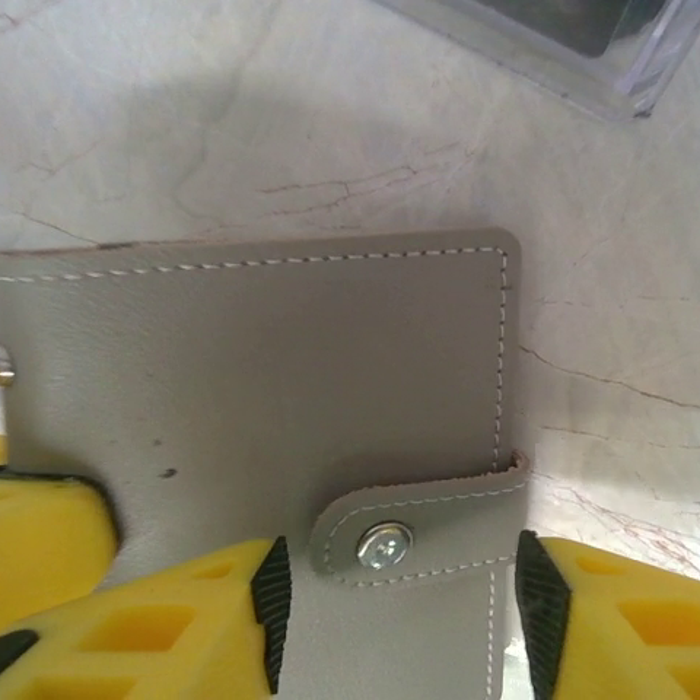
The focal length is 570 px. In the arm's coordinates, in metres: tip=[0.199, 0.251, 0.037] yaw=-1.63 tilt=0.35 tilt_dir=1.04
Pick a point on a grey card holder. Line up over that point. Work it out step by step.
Grey card holder: at (308, 393)
Where the gripper would land: (411, 551)
Error right in the image: about -0.017 m
Error up in the image: about 0.028 m
Image right, in the arm's axes = (cos(yaw), sin(yaw)) = (cos(-1.63), sin(-1.63)) = (-0.059, -0.998)
Image up, in the arm's axes = (-sin(yaw), cos(yaw)) = (0.998, -0.059)
Move = error right * image right + error up * image up = -0.017 * (-0.059, -0.998) + 0.028 * (0.998, -0.059) = (0.029, 0.015) m
New position = tip + move = (0.199, 0.251) + (0.029, 0.015) = (0.228, 0.266) m
Distance to move = sqrt(0.029^2 + 0.015^2) = 0.033 m
Lined up already (within 0.02 m)? 0.033 >= 0.02, so no
